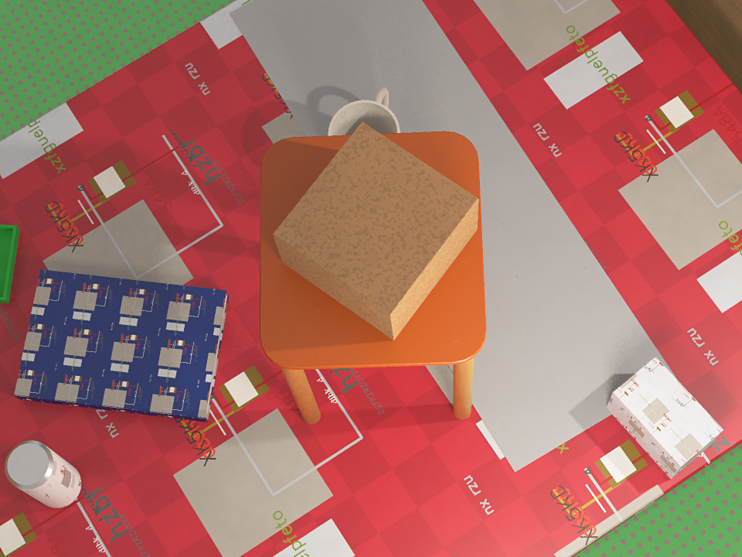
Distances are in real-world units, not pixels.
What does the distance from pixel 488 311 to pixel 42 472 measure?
0.542 meters

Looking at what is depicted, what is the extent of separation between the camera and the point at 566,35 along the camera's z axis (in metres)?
1.854

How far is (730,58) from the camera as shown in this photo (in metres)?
1.969

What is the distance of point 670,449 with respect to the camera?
1609mm

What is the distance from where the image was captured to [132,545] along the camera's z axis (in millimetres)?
1688

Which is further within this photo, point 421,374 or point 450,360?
point 421,374

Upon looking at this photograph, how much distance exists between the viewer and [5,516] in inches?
67.16

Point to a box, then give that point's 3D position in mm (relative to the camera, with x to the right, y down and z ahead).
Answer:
[377,230], at (6, -44, 1361)

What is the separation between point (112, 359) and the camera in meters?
1.734

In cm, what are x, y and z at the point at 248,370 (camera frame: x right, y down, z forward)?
(-14.4, 10.8, 174.4)

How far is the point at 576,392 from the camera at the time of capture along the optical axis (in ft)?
5.621

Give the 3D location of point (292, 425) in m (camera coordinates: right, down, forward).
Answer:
(-0.091, 0.171, 1.720)

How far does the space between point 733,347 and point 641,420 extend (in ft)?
0.581

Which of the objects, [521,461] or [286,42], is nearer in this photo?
[521,461]

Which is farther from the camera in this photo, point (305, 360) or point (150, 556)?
point (150, 556)

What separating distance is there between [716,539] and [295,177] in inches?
54.07

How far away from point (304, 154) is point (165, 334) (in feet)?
1.199

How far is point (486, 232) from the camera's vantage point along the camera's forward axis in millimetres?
1779
